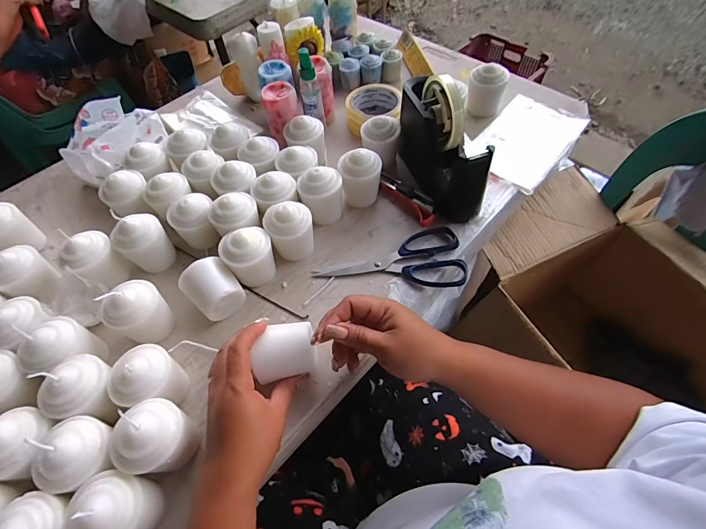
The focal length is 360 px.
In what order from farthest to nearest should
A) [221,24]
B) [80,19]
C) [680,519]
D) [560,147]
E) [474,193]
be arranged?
[80,19] → [221,24] → [560,147] → [474,193] → [680,519]

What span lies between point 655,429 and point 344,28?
2.402 ft

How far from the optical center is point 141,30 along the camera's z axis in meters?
1.009

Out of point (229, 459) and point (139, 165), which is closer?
point (229, 459)

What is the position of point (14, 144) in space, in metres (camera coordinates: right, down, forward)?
(-1.110, -0.392, 1.194)

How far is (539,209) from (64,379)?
2.199ft

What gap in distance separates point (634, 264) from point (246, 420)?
66.8 cm

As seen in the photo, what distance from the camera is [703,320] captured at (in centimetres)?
56.4

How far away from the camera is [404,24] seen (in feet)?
7.647

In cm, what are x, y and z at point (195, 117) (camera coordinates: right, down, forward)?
(-26.4, -24.5, 61.0)

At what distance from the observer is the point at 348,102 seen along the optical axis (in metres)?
0.588

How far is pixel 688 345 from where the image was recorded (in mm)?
595

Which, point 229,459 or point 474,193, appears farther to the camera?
point 474,193

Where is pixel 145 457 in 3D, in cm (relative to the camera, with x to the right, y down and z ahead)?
(-16.8, 15.7, 29.5)

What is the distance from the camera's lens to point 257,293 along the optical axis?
44.5 cm

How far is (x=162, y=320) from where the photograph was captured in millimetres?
401

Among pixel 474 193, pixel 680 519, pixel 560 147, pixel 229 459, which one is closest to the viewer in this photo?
pixel 680 519

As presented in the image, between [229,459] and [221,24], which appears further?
[221,24]

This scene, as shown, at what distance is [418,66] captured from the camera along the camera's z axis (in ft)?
2.165

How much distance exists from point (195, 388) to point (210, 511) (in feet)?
0.441

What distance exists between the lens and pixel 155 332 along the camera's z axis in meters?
0.394

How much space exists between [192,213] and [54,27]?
1.237 metres

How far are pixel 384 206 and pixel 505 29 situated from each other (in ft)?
7.447
